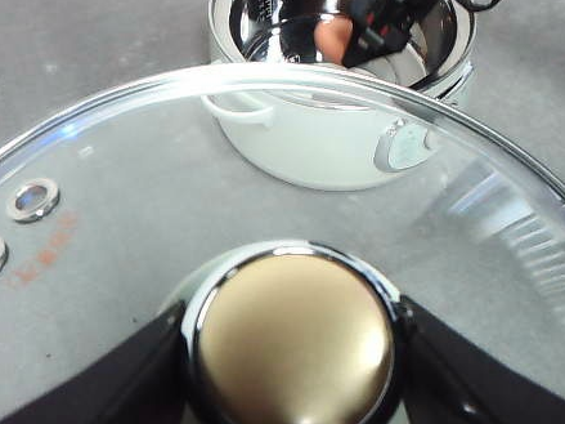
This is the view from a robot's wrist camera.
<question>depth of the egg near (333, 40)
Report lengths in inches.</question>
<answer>22.6</answer>
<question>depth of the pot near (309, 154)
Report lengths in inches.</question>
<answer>20.1</answer>
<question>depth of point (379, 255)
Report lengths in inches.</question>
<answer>20.0</answer>
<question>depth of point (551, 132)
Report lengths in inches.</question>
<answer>24.0</answer>
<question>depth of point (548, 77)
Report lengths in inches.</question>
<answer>25.7</answer>
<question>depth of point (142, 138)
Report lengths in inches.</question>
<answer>21.8</answer>
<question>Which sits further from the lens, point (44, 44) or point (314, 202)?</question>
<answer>point (44, 44)</answer>
